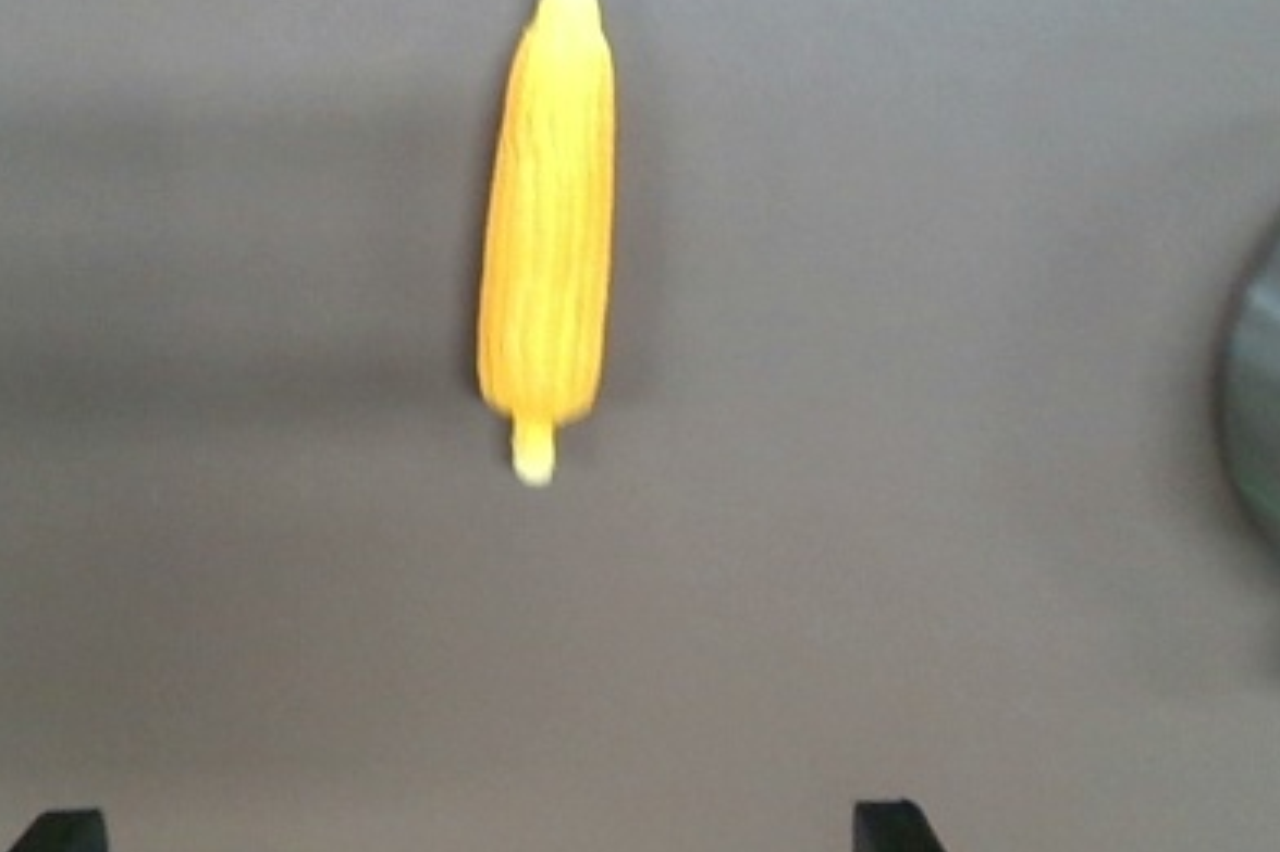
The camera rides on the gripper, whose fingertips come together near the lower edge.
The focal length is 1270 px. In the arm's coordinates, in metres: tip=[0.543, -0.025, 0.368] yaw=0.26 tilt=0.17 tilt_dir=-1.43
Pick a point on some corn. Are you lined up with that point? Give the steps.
Corn: pixel (550, 194)
Going straight down, the gripper lands at: (549, 267)
Offset right in the image ~ 0.001 m
Offset up in the image ~ 0.028 m
Image right, in the arm's axes = (cos(yaw), sin(yaw)) = (cos(0.26), sin(0.26)) = (0.966, 0.257)
Image up, in the arm's axes = (-sin(yaw), cos(yaw)) = (-0.257, 0.966)
Move = offset right * image right + offset up * image up = 0.001 * (0.966, 0.257) + 0.028 * (-0.257, 0.966) = (-0.006, 0.027) m
New position = tip + move = (0.543, -0.025) + (-0.006, 0.027) = (0.537, 0.002) m
Distance to move = sqrt((-0.006)**2 + 0.027**2) = 0.028 m
Lined up (within 0.02 m)? 0.028 >= 0.02, so no
